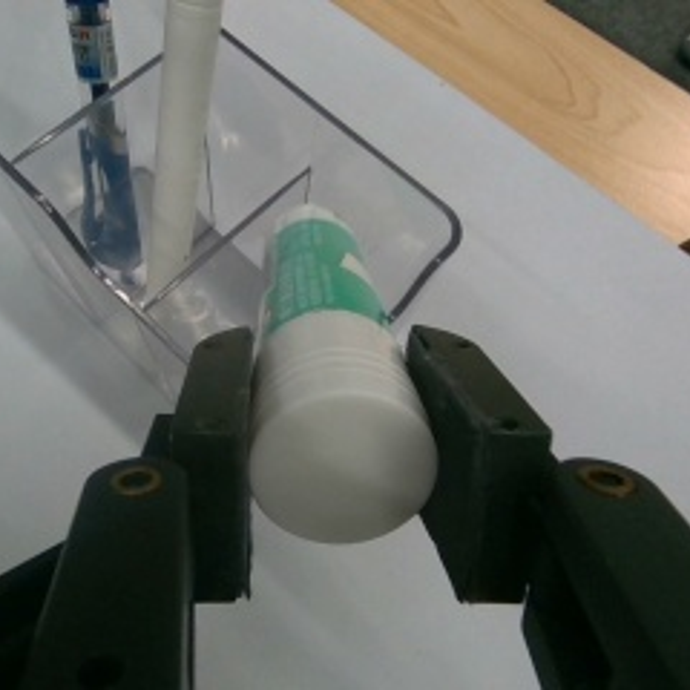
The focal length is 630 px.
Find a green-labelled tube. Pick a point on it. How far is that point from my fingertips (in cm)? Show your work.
Where the fingertips would meet: pixel (324, 380), depth ~ 11.2 cm
Green-labelled tube: pixel (329, 375), depth ~ 8.6 cm
Forward = object depth - fingertip depth = 8.6 - 11.2 = -2.6 cm
Right of the fingertips ~ -0.1 cm
Down from the fingertips ~ -0.2 cm
Straight-line distance = sqrt(forward**2 + right**2 + down**2) = sqrt((-2.6)**2 + (-0.1)**2 + (-0.2)**2) = 2.6 cm
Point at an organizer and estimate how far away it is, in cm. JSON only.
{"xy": [415, 240], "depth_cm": 14.8}
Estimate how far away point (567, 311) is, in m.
0.24
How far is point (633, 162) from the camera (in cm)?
29.2
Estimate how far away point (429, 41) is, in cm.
31.2
